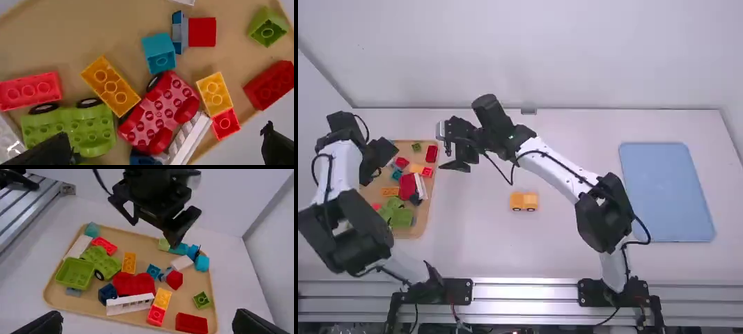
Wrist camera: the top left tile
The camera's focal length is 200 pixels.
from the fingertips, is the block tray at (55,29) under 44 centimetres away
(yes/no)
yes
